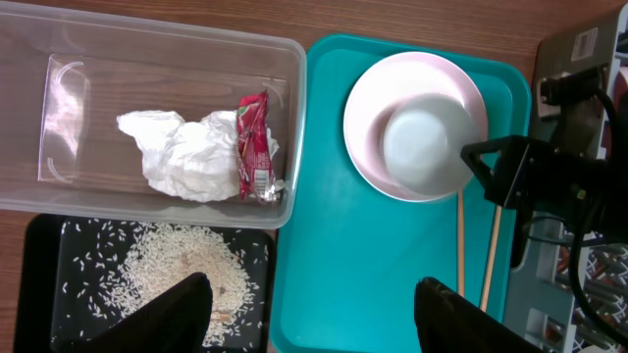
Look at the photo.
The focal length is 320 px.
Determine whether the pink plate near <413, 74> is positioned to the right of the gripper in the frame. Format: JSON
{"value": true}
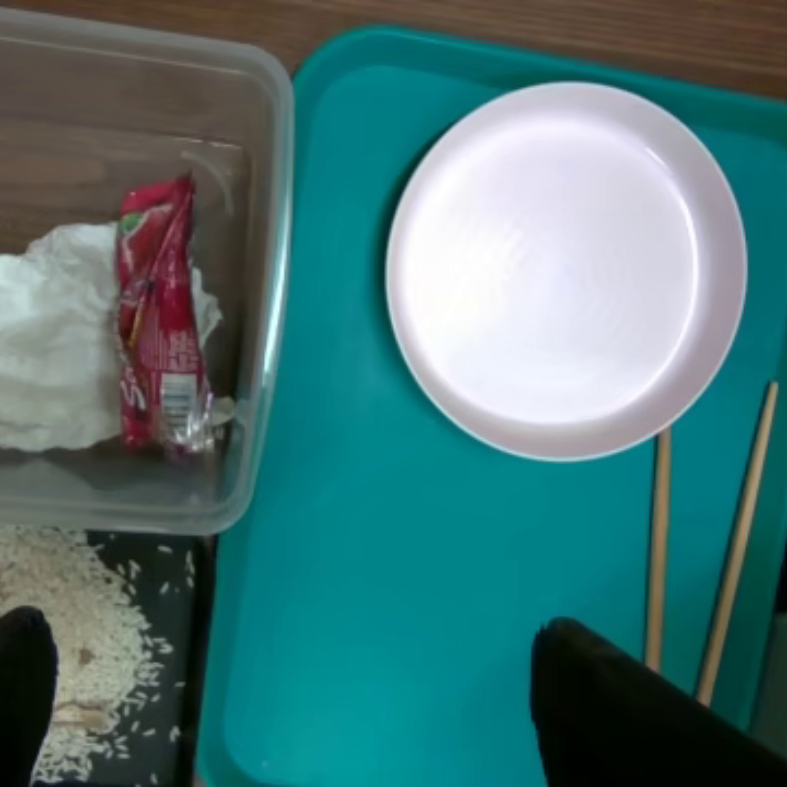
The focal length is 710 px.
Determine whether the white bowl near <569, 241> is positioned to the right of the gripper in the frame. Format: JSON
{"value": true}
